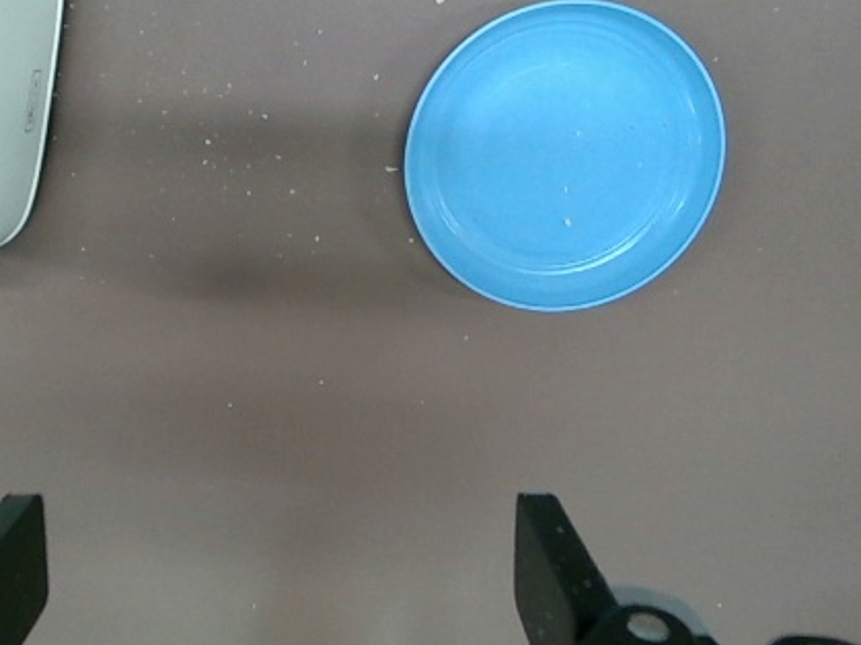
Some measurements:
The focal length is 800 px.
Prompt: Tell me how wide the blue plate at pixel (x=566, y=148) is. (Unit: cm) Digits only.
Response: 19.9

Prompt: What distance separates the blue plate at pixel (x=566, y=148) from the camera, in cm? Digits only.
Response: 50.9

